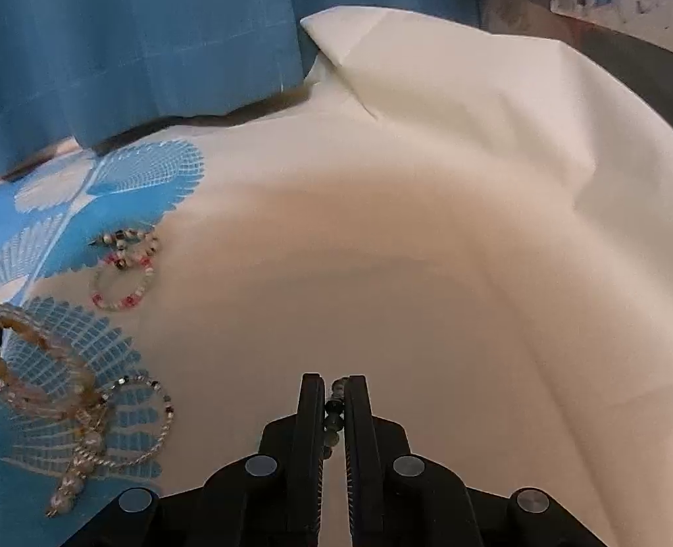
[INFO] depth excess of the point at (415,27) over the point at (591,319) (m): 0.140
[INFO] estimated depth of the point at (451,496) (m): 0.064
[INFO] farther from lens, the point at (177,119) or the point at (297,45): point at (177,119)
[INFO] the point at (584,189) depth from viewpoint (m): 0.254
